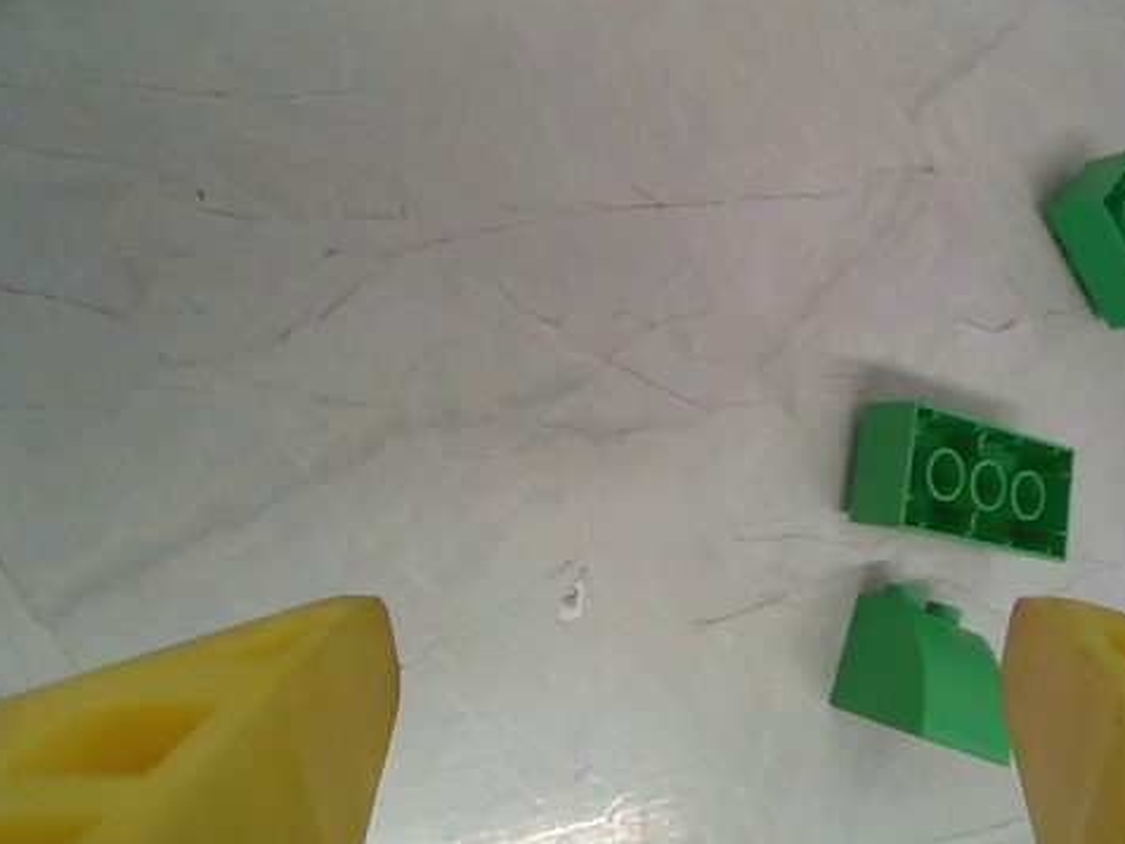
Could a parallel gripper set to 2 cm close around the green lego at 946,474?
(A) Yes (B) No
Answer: (B) No
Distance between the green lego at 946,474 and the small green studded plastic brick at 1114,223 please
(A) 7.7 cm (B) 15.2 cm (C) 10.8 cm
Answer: (C) 10.8 cm
